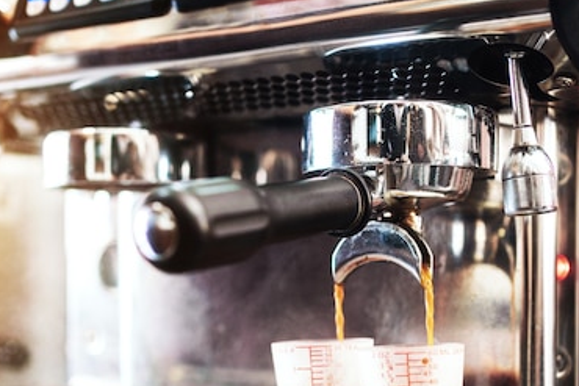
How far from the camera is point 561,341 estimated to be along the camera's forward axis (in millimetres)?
795

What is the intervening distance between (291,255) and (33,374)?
536 mm

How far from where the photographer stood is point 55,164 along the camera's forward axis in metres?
0.87

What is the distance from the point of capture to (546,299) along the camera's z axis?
0.78 m

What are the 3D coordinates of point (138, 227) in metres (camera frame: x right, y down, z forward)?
(-0.07, 0.02, 0.48)

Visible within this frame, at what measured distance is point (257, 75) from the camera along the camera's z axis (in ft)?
2.62

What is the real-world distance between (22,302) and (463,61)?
2.67ft

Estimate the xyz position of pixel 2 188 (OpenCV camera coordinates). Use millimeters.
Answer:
(-380, -6, 1366)

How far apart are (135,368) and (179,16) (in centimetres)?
38

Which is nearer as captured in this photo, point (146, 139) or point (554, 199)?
point (554, 199)

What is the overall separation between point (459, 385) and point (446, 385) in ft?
0.05

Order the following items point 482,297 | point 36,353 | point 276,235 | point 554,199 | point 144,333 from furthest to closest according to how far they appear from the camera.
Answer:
1. point 36,353
2. point 144,333
3. point 482,297
4. point 554,199
5. point 276,235

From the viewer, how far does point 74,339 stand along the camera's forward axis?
42.2 inches

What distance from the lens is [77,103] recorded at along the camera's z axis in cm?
92

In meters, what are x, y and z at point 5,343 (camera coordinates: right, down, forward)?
(-0.37, 0.20, 1.34)

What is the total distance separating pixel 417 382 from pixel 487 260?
192 millimetres

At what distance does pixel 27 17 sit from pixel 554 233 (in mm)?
467

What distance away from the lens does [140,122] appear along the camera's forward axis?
94 centimetres

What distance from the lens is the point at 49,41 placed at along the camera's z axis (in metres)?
0.87

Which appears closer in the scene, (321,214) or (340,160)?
(321,214)

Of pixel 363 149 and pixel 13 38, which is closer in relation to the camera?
pixel 363 149

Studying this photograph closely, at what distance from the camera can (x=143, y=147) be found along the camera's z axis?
0.88 m

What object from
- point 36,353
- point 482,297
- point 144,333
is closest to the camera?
point 482,297
